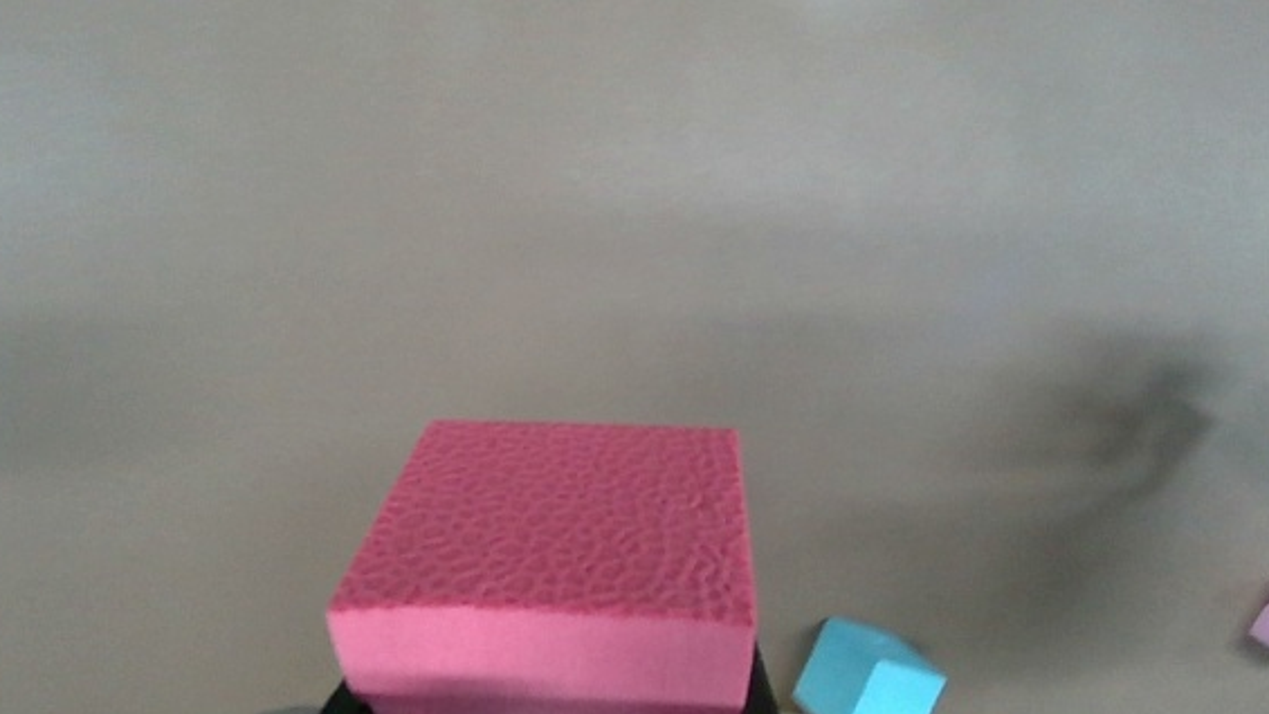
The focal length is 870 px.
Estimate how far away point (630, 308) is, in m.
0.51
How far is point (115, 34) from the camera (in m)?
0.41
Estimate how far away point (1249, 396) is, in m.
0.68
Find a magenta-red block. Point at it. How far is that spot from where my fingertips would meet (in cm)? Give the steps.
Where the fingertips would meet: pixel (565, 695), depth ≈ 16.4 cm
Magenta-red block: pixel (540, 614), depth ≈ 11.5 cm
Forward = object depth - fingertip depth = 11.5 - 16.4 = -4.9 cm
Right of the fingertips ≈ 0.0 cm
Down from the fingertips ≈ -3.0 cm
Total distance = sqrt(forward^2 + right^2 + down^2) = sqrt((-4.9)^2 + 0.0^2 + (-3.0)^2) = 5.7 cm
